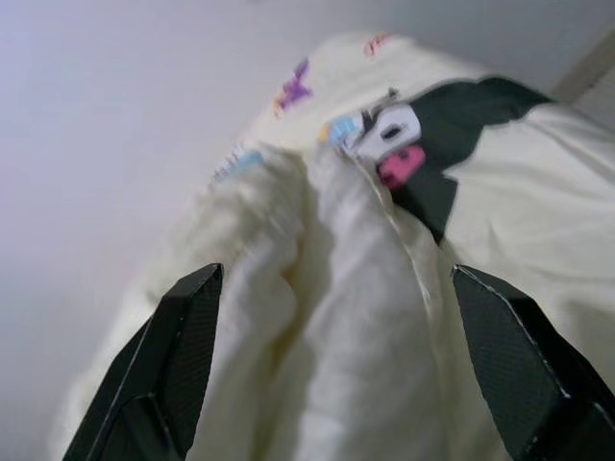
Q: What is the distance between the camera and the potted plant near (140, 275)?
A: Not visible
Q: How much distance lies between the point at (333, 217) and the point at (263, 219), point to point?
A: 4.6 cm
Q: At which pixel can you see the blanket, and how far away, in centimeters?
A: (365, 288), 19.2 cm
